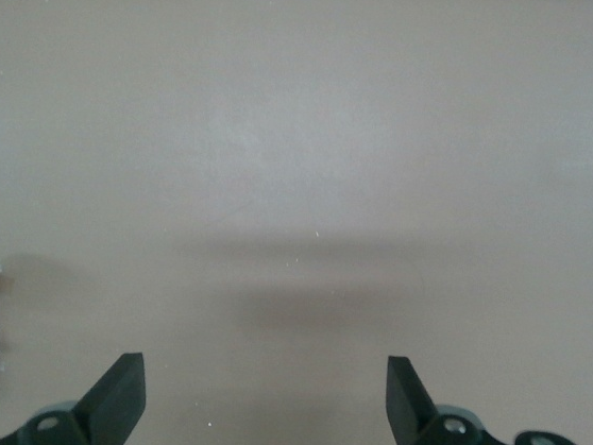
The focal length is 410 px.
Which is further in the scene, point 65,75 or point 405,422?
point 65,75

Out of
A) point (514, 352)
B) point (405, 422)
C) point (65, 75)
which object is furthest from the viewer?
point (514, 352)

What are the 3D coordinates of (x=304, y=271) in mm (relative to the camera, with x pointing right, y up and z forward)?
(10, -64, 544)

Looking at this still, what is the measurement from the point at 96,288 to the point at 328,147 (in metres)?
0.36

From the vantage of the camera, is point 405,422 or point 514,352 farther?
point 514,352

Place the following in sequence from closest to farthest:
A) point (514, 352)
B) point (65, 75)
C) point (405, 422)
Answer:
1. point (405, 422)
2. point (65, 75)
3. point (514, 352)

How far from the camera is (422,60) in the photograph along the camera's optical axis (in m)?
0.52

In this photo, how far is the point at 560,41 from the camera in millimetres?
517

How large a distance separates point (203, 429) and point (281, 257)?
262 mm

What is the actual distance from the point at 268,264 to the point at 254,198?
0.09 m

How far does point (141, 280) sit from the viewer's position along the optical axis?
543mm

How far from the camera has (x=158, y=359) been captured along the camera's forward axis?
1.818 ft

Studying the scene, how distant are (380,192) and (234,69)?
9.63 inches

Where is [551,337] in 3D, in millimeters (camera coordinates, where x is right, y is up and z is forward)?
(346, -156, 557)

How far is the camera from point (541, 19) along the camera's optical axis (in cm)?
51.4

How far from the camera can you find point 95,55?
513 mm

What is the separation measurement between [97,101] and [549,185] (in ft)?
1.96

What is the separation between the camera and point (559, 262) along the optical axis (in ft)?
1.79

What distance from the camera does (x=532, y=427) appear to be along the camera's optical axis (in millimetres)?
570

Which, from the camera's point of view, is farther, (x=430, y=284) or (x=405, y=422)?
(x=430, y=284)

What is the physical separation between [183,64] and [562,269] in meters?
0.57

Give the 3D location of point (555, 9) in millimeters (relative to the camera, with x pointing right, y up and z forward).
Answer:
(329, 272, 513)

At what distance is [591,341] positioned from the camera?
558 millimetres
